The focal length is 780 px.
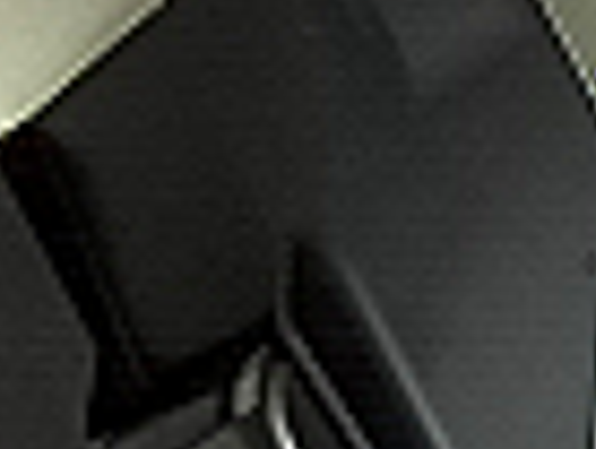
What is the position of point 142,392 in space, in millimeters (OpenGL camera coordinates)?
(-118, -132, -626)

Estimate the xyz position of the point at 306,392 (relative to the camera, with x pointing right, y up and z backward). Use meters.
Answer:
(0.006, -0.104, -0.482)

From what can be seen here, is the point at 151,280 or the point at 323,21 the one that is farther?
the point at 151,280

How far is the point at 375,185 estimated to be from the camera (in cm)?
49.2

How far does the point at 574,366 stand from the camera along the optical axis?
43.9 centimetres

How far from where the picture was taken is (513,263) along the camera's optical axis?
0.452 m

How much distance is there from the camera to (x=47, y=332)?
655 millimetres

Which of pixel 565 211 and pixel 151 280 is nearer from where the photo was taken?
pixel 565 211

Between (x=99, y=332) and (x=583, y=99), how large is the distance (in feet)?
1.339

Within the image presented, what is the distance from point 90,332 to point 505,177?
0.353 metres

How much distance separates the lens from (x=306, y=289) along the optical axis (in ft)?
1.687

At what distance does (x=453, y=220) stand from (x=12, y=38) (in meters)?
0.680

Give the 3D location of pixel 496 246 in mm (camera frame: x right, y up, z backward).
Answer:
(119, -13, -457)

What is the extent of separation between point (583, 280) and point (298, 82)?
0.218 metres

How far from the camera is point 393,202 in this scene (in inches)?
19.20

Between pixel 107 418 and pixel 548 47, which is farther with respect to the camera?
pixel 107 418

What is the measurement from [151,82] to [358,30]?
0.648 feet

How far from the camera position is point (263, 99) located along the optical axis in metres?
0.525

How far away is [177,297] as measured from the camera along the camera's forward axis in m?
0.624

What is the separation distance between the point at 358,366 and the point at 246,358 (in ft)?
0.233

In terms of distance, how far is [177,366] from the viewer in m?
0.626
